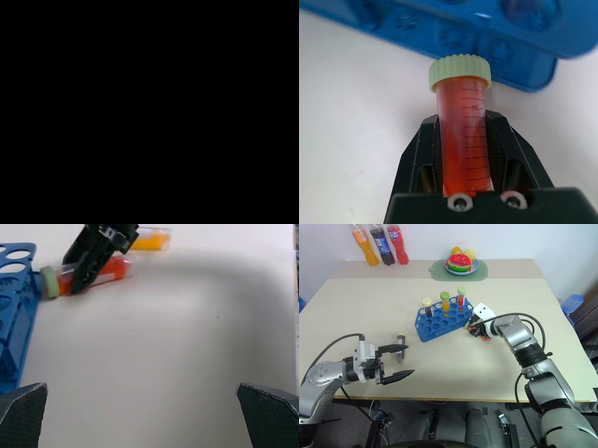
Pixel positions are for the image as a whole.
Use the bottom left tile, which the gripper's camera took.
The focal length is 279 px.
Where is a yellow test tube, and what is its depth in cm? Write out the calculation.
Position in the image: (151, 241)
Edges: (150, 250), (151, 227)
Span in pixels = sqrt((151 - 150)^2 + (250 - 227)^2) = 23 px
Physical span: about 3.3 cm
Depth = focal length * physical span / span in pixels = 279 * 3.3 / 23 = 40.0 cm
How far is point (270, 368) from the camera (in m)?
0.235
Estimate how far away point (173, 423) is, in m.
0.197
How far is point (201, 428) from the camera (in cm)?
19.4
